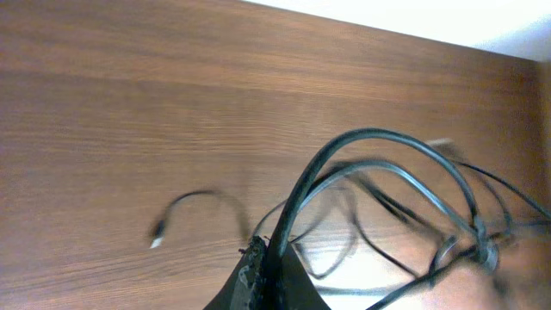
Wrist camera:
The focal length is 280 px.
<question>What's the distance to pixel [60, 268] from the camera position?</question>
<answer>The camera is 0.341m from pixel [60, 268].</answer>
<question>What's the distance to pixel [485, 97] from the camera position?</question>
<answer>The camera is 0.673m from pixel [485, 97].</answer>
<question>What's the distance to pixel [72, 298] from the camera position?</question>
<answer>The camera is 0.343m from pixel [72, 298].</answer>
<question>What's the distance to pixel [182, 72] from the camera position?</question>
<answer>The camera is 0.413m from pixel [182, 72].</answer>
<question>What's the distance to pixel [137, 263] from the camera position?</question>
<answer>The camera is 0.372m from pixel [137, 263].</answer>
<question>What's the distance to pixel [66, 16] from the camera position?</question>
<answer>The camera is 0.364m from pixel [66, 16].</answer>
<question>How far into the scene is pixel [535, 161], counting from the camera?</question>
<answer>I'd estimate 0.729m.</answer>
